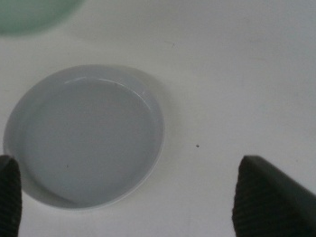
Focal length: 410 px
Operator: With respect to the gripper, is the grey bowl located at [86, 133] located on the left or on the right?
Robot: left
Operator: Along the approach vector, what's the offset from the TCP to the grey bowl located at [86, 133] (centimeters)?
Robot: roughly 32.2 cm
